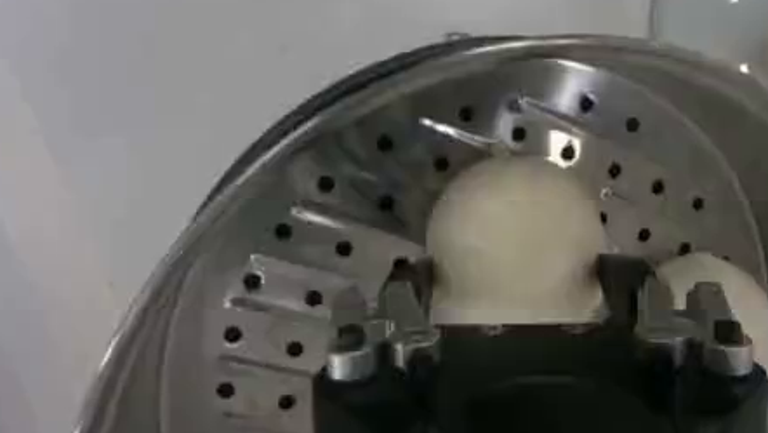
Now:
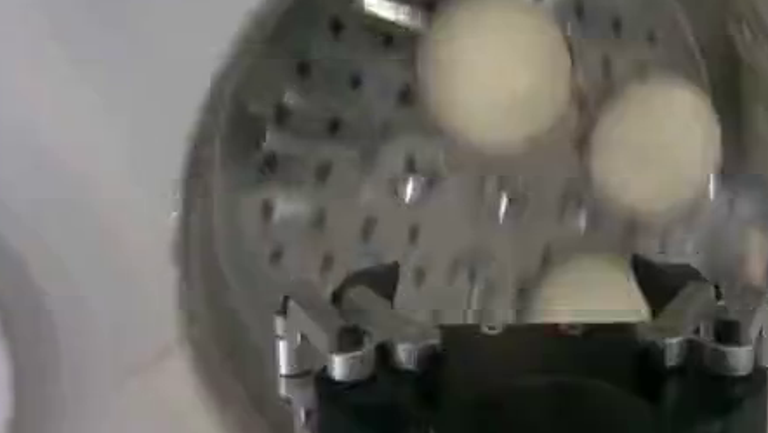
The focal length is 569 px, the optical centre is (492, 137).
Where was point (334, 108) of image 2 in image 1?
[316, 276]
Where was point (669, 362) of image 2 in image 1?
on the gripper
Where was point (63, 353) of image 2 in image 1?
out of view
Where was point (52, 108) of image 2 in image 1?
[32, 212]
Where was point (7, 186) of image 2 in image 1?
out of view
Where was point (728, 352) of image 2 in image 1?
on the gripper
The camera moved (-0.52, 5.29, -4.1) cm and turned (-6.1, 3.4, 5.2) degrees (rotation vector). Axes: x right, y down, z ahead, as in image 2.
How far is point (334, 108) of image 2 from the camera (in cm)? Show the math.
Same point in image 1: (316, 276)
Lens distortion: small
Corrected for the turn = (316, 276) rotated by (6.1, -3.4, -5.2) degrees = (293, 232)
Disparity in y = 232 - 108 = 124 px
Pixels from centre = 232 - 137 = 95 px
Depth = (focal length * move down - pixels from centre * move ahead) / disparity = (569 * 5.29 - 95 * (-4.1)) / 124 = (3010.01 - (-389.5)) / 124 = 3399.51 / 124 = 27.4 cm
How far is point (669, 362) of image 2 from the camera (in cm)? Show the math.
Same point in image 1: it moves with the camera, so can't triangulate
Depth ≈ 12.8 cm
